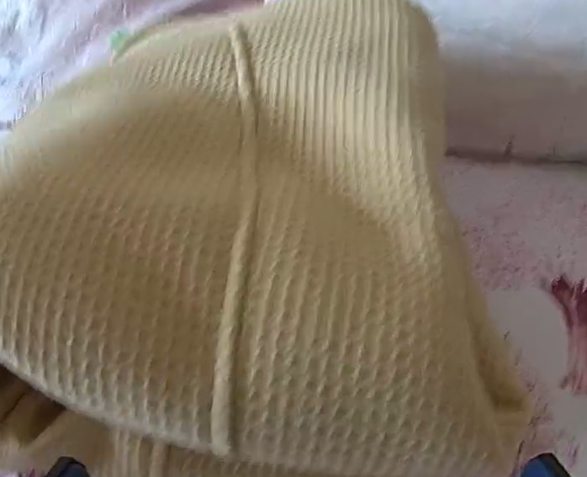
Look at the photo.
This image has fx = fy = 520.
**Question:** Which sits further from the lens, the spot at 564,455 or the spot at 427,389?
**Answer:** the spot at 564,455

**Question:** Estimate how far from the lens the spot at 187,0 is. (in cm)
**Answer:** 44.4 centimeters

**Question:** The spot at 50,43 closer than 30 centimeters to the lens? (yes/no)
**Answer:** no

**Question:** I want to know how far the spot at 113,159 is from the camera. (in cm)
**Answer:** 18.6 centimeters

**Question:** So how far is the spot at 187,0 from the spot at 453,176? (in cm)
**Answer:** 28.9 centimeters

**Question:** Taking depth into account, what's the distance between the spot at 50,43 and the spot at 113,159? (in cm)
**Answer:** 36.4 centimeters

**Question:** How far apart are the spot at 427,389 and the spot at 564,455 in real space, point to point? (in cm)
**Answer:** 11.6 centimeters

